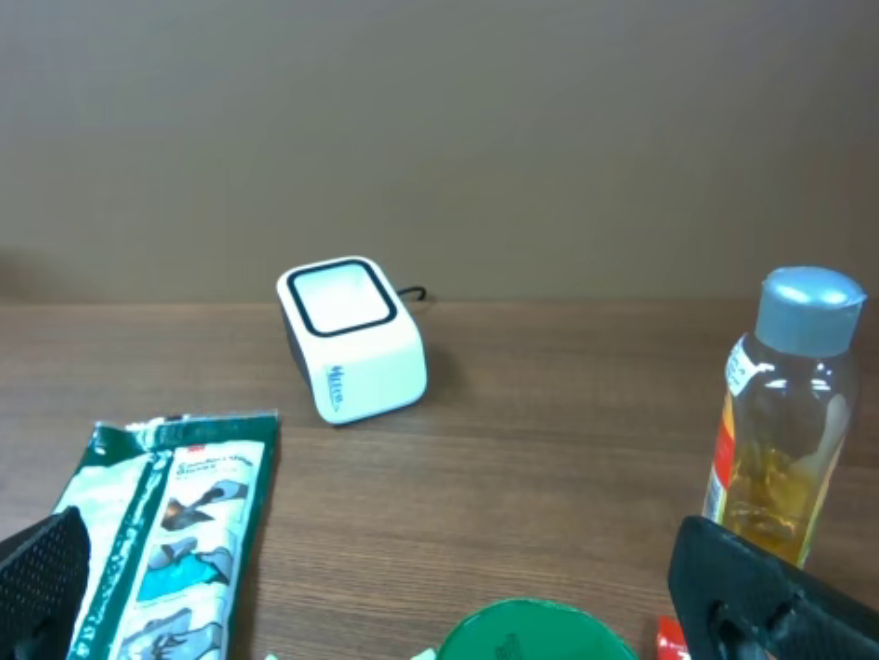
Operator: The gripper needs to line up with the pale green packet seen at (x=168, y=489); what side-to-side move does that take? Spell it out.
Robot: left one hundred thirty-four millimetres
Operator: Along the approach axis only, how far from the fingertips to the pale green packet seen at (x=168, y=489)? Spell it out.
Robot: two hundred twenty-eight millimetres
